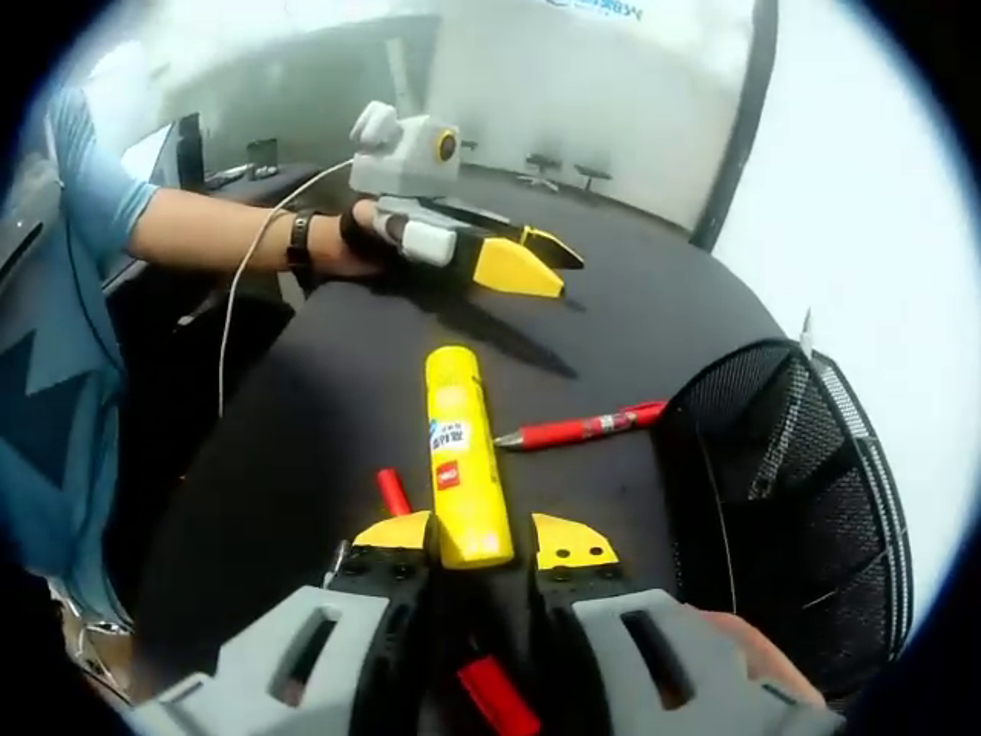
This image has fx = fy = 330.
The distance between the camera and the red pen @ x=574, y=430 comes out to 7 inches.
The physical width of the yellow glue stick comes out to 1 inch.
